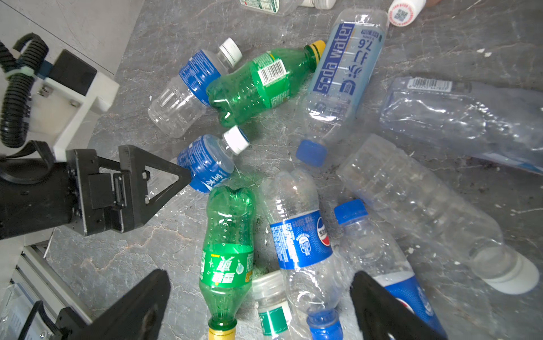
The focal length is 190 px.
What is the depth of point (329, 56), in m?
0.204
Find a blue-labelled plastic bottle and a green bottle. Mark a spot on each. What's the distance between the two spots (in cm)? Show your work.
Blue-labelled plastic bottle: at (327, 109), depth ≈ 19.6 cm
Green bottle: at (249, 91), depth ≈ 22.6 cm
Difference in the image plane ≈ 8.6 cm
Depth difference = 22.6 − 19.6 = 3.0 cm
Straight-line distance = √(difference in the image plane² + depth difference²) = √(8.6² + 3.0²) = 9.1 cm
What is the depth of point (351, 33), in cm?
19.9
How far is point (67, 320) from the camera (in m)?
0.338
